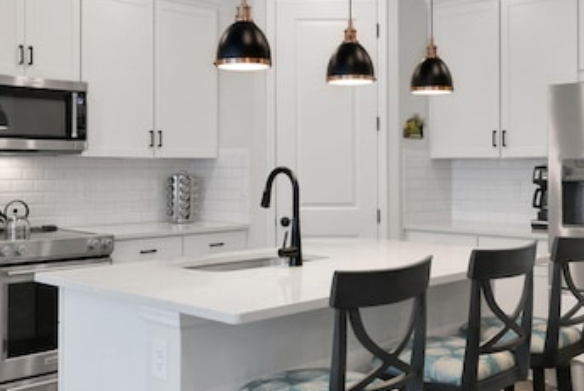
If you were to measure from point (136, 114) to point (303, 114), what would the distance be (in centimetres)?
113

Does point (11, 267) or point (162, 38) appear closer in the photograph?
point (11, 267)

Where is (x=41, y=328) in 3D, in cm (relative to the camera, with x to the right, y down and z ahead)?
(-137, 73, 419)

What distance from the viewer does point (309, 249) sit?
356cm

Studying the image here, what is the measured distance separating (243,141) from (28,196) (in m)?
1.48

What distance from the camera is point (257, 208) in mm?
5325

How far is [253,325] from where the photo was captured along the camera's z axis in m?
2.53

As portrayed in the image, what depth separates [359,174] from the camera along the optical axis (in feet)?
17.4

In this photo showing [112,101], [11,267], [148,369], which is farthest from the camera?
[112,101]

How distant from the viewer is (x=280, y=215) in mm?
5252

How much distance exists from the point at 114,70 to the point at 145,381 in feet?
9.33

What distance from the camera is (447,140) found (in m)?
5.46

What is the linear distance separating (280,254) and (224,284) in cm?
56

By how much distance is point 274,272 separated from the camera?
2.85m

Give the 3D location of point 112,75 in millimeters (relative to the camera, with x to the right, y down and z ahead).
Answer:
(-1142, -762, 4848)

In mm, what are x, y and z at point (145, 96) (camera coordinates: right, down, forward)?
(-970, -655, 5031)

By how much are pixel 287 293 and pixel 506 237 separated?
9.04ft

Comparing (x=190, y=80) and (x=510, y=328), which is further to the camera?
(x=190, y=80)

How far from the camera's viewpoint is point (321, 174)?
528 cm

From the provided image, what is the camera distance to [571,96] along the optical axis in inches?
172

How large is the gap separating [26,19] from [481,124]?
3.01 m

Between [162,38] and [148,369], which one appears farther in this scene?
[162,38]

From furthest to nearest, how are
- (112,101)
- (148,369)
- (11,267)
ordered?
1. (112,101)
2. (11,267)
3. (148,369)
